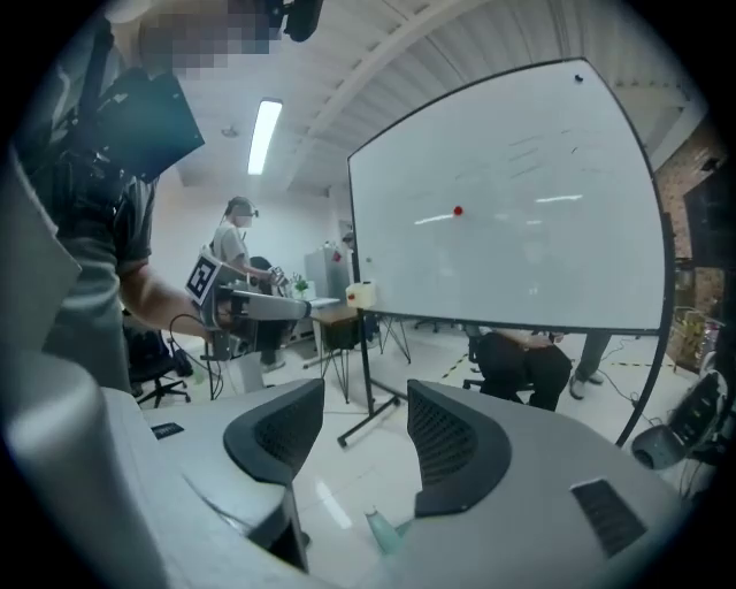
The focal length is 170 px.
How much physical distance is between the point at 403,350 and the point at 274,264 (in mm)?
2857

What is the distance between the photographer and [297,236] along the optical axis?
11.381 ft

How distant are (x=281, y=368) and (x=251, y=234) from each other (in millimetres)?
2539

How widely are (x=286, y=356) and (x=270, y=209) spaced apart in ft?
9.541

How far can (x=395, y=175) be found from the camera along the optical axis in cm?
77.1

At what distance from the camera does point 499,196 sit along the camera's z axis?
1.544 ft

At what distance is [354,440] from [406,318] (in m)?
1.057

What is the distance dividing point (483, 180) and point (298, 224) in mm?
3687

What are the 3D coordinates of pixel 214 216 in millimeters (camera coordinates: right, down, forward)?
(-2820, -1458, 2494)

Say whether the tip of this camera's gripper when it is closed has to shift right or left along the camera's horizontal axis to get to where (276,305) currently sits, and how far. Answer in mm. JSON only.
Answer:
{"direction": "left", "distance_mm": 101}

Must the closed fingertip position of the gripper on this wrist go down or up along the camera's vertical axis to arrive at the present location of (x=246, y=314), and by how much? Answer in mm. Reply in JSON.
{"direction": "up", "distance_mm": 28}

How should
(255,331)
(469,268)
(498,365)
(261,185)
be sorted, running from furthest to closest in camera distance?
(261,185) > (498,365) > (469,268) > (255,331)

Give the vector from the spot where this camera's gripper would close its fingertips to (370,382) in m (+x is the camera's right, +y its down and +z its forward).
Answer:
(0.051, 0.602, 1.107)

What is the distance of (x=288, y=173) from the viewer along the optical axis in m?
2.836

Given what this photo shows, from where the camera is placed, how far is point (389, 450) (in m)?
0.967

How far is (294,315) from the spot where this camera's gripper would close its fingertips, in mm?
130

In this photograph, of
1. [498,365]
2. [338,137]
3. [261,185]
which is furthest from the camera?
[261,185]

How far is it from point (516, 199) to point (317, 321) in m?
1.499

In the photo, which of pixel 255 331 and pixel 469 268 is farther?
pixel 469 268

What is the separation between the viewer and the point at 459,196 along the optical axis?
0.577 m

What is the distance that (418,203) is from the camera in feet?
2.337

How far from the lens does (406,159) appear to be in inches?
27.94

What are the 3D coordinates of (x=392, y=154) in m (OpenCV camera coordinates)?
(0.144, -0.729, 0.758)

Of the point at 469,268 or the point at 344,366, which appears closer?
the point at 469,268

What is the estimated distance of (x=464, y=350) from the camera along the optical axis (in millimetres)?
2207

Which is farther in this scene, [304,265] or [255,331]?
[304,265]

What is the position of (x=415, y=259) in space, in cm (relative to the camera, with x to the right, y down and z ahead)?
(23.0, -16.0, 76.4)
